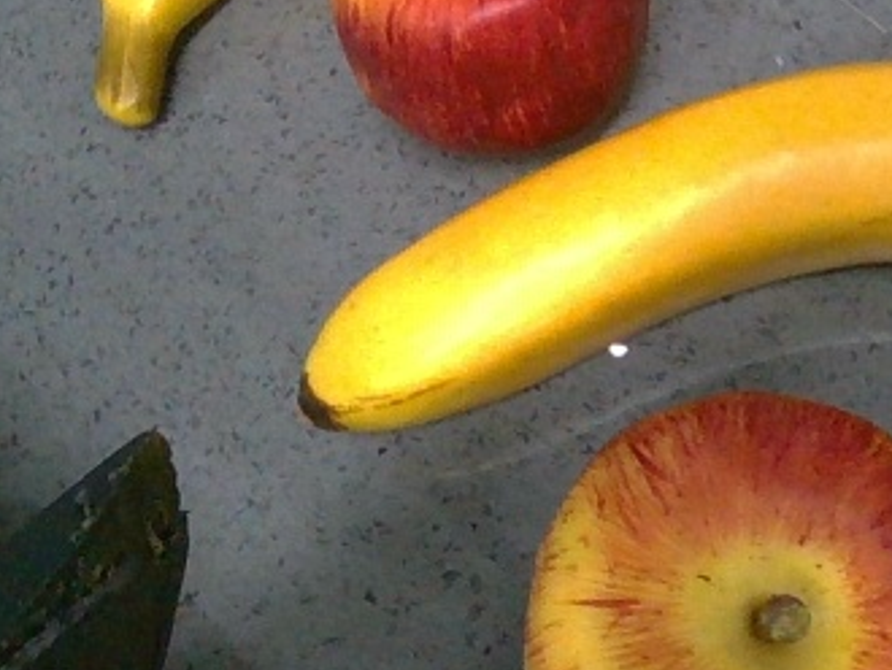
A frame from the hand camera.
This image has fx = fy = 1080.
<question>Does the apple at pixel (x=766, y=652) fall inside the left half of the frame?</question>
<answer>no</answer>
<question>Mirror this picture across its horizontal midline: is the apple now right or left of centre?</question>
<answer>right</answer>
